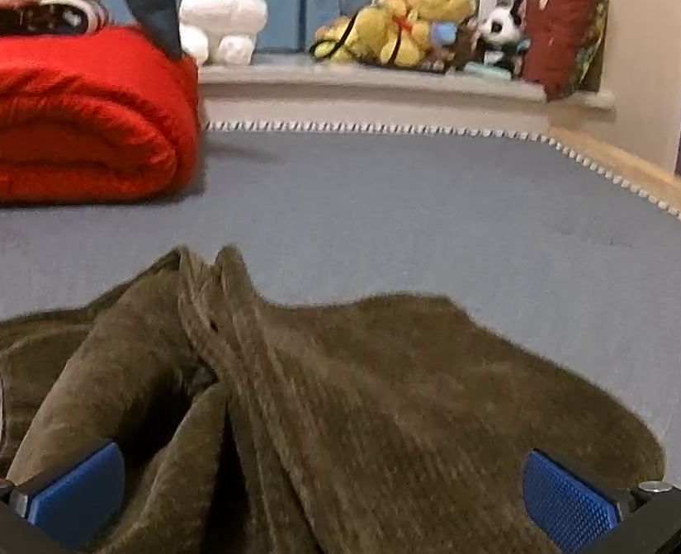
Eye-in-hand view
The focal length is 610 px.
Please report the distance between the lens and the spot at (232, 416).
[a] 63 cm [b] 32 cm
[b] 32 cm

How far into the scene is the crumpled olive corduroy pants located at (355, 400), counting from the camera?
[a] 19 cm [b] 35 cm [c] 68 cm
[b] 35 cm

What distance is the bed located at (413, 211) from the camera at?
[a] 57 cm [b] 37 cm [c] 133 cm [d] 87 cm
[d] 87 cm

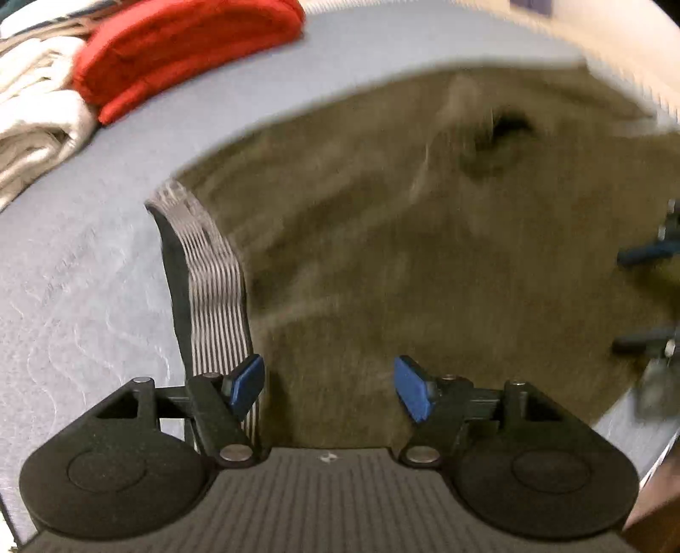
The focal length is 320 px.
Please report the distance between the lens and the bed located at (85, 277).
[a] 29 cm [b] 94 cm [c] 52 cm
[a] 29 cm

How far into the scene is the striped waistband located at (212, 272), counting from the camera?
[a] 10 cm [b] 5 cm [c] 2 cm [d] 22 cm
[d] 22 cm

What distance is the spot at (301, 221) from the camera at?
[a] 24 cm [b] 36 cm
[a] 24 cm

